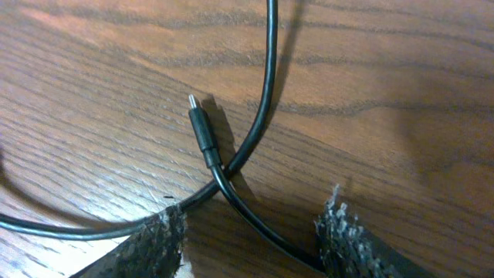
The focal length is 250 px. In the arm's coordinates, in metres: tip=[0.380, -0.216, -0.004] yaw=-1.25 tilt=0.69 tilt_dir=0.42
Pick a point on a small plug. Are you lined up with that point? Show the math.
Small plug: pixel (197, 115)
Going straight down, the gripper lands at: (245, 228)
Offset right in the image ≈ -0.020 m
Offset up in the image ≈ 0.047 m
Image right, in the arm's axes = (cos(yaw), sin(yaw)) = (cos(-1.25), sin(-1.25)) = (0.315, -0.949)
Image up, in the arm's axes = (-sin(yaw), cos(yaw)) = (0.949, 0.315)
Move = offset right × image right + offset up × image up = -0.020 × (0.315, -0.949) + 0.047 × (0.949, 0.315) = (0.038, 0.034) m
New position = tip + move = (0.380, -0.216) + (0.038, 0.034) = (0.418, -0.182) m
Length of the move = √(0.038² + 0.034²) = 0.051 m
Lined up (within 0.02 m)? 0.051 ≥ 0.02, so no
